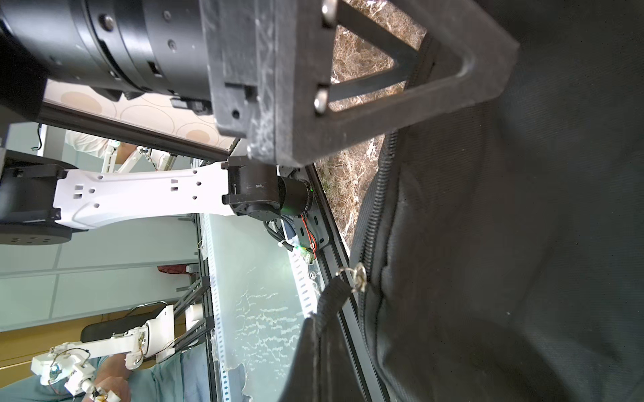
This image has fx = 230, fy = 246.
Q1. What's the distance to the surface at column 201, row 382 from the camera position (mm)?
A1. Close to 767 millimetres.

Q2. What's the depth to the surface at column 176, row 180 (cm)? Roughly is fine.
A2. Its depth is about 30 centimetres.

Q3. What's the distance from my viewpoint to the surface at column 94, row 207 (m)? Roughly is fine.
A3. I'd estimate 0.27 metres.

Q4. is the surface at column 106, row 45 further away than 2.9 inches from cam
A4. Yes.

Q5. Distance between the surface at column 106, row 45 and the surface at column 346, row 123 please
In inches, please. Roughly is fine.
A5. It comes to 4 inches.

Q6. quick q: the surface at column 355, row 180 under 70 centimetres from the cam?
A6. Yes.

